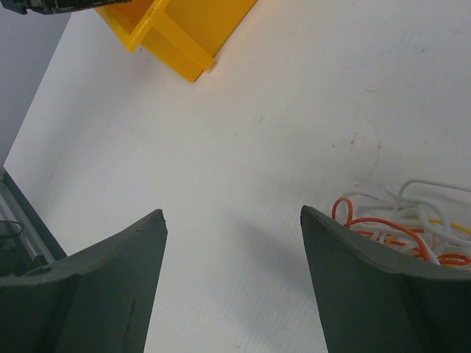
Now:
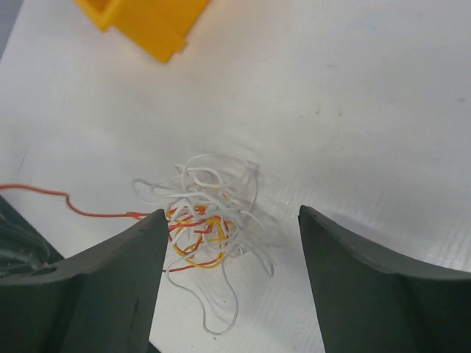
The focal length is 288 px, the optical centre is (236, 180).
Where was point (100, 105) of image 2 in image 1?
[128, 122]
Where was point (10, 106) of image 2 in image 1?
[50, 119]
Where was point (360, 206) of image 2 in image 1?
hidden
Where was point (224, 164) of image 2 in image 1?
[248, 192]
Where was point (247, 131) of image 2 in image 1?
[274, 158]
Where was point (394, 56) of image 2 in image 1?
[447, 81]
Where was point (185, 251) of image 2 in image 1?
hidden
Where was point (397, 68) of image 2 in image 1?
[451, 95]
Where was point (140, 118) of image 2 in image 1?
[165, 137]
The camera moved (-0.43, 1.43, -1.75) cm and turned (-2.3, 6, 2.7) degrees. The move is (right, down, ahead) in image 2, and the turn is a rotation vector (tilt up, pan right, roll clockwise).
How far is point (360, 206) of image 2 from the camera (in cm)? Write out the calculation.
Same point in image 1: hidden, so can't triangulate
Depth ~ 18.8 cm
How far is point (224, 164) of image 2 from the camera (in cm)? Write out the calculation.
Same point in image 1: (248, 192)
Lens distortion: small
Corrected for the turn = (248, 192) rotated by (2.3, -6, -2.7) degrees = (218, 181)
Disparity in y = 181 - 164 = 17 px
Pixels from centre = 181 - 180 = 1 px
Depth = (focal length * move down - pixels from centre * move ahead) / disparity = (288 * 1.43 - 1 * (-1.75)) / 17 = (411.84 - (-1.75)) / 17 = 413.59 / 17 = 24.3 cm
